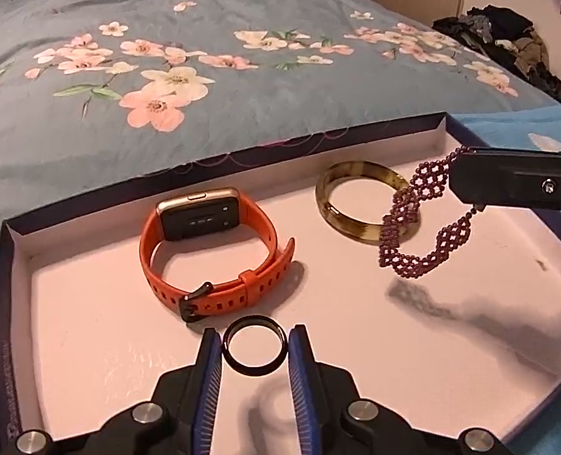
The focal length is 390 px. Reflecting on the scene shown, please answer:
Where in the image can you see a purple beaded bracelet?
(420,222)

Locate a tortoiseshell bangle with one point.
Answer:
(359, 208)

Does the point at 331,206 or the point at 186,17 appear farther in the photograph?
the point at 186,17

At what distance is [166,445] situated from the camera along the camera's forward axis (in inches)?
2.69

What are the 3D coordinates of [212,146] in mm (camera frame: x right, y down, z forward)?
(-68, -83, 386)

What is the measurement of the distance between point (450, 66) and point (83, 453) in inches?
30.89

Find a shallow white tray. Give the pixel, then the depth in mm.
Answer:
(71,288), 175 mm

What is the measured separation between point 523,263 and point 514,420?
103 millimetres

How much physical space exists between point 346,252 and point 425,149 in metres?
0.12

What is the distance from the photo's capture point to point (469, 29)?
1.36 metres

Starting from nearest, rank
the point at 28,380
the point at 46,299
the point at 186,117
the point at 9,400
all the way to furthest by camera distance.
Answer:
the point at 9,400 → the point at 28,380 → the point at 46,299 → the point at 186,117

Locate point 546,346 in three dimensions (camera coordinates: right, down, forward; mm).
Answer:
(143, 61, 163)

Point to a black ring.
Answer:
(254, 349)

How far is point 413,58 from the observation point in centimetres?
65.9

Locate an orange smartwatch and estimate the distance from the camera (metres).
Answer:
(213, 252), 0.196 metres

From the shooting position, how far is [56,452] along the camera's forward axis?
60 millimetres

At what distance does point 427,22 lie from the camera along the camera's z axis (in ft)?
6.04

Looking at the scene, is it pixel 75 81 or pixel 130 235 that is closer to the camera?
pixel 130 235

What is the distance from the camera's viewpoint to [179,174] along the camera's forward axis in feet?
0.66

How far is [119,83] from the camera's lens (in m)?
0.43

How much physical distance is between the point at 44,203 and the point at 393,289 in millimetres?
311

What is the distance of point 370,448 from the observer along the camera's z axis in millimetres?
68
